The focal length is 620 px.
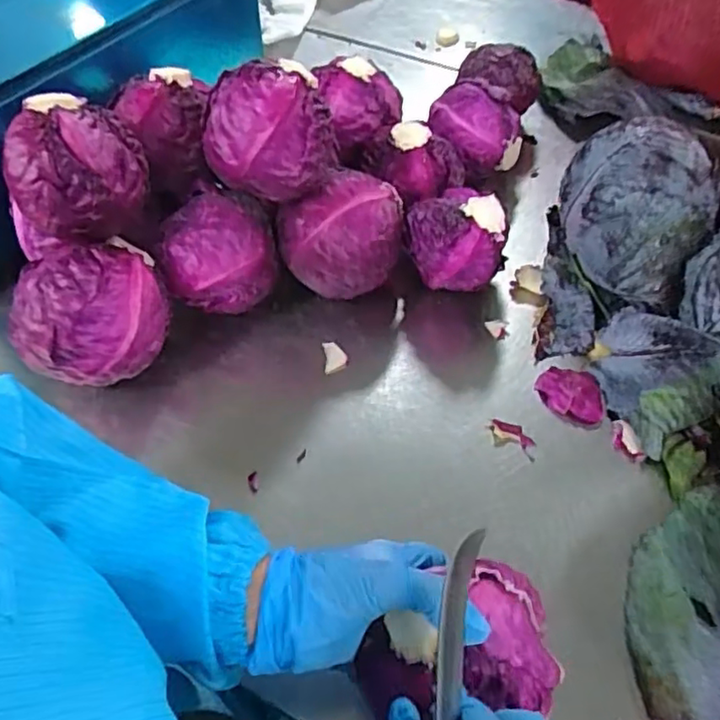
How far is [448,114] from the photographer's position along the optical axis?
68.3 centimetres

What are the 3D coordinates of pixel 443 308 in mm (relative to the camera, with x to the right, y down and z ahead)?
(83, -50, 612)

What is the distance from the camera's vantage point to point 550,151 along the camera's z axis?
77.9 centimetres

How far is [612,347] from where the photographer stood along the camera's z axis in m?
0.555

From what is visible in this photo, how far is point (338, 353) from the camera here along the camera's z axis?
0.581 metres

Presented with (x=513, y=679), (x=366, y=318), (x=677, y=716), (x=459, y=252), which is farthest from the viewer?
(x=366, y=318)

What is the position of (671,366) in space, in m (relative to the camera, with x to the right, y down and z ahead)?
(0.263, 0.005, 0.525)

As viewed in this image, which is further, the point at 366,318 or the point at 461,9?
the point at 461,9

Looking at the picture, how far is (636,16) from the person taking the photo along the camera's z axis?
75.3 cm

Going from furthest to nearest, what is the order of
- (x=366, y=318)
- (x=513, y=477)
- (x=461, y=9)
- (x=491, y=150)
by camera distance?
(x=461, y=9) → (x=491, y=150) → (x=366, y=318) → (x=513, y=477)

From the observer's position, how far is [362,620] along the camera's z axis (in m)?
0.316

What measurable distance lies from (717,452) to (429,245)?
0.295m

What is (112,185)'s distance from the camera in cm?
47.7

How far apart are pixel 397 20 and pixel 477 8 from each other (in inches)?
5.91

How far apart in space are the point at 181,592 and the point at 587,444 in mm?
354

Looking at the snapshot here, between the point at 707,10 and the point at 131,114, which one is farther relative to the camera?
the point at 707,10

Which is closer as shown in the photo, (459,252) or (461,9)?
(459,252)

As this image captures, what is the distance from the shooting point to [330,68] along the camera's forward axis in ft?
2.250

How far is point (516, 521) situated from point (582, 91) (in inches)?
23.51

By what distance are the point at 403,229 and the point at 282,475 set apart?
26.2 centimetres

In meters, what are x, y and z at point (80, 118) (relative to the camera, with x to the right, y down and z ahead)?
(-0.213, -0.184, 0.473)

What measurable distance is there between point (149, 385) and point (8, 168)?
208mm

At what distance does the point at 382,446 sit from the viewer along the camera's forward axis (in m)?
0.528
